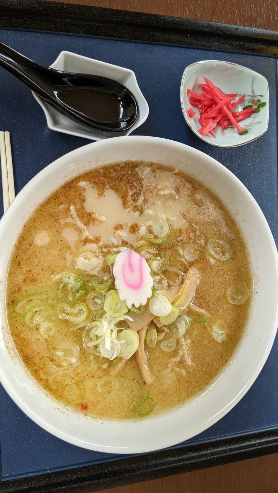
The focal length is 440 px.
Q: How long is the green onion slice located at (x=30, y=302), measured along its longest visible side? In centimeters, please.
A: 2.4
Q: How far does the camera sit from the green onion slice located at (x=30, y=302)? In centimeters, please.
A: 30.9
